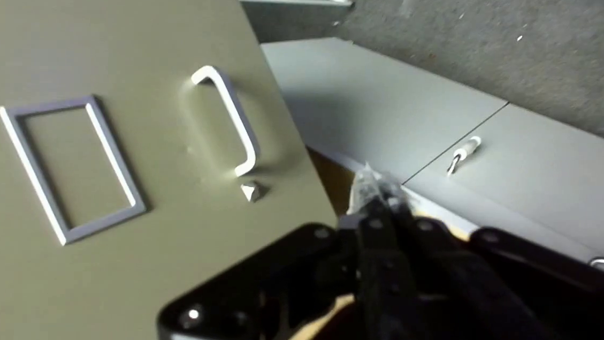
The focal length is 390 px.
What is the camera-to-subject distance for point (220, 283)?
0.318 feet

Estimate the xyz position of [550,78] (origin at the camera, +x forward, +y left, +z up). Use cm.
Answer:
(114.4, -71.6, 26.4)

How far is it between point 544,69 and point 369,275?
4.243 feet

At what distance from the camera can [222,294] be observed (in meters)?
0.093

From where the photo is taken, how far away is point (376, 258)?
10.1 centimetres

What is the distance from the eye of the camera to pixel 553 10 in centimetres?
109.6

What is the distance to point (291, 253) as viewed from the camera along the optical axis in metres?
0.109

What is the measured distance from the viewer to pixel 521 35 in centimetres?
115.4

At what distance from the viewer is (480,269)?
97 mm

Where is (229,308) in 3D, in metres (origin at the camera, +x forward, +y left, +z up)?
(0.089, 0.017, -0.031)

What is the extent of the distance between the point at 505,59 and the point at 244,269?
1309 mm

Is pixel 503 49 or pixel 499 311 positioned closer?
pixel 499 311

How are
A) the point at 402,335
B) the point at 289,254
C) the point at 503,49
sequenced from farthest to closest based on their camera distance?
the point at 503,49 → the point at 289,254 → the point at 402,335

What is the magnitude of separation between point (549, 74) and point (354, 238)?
1266 mm

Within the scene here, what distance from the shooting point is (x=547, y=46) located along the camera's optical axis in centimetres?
112.6

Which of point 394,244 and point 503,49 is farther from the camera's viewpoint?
point 503,49

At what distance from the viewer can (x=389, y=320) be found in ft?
0.252

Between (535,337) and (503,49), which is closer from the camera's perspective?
(535,337)

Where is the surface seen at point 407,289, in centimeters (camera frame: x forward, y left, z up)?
(9.0, -2.4, -2.7)

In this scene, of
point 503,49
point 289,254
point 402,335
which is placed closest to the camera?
point 402,335

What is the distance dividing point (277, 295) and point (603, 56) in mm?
1302

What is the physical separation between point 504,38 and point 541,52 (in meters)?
0.108

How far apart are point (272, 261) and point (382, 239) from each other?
36mm
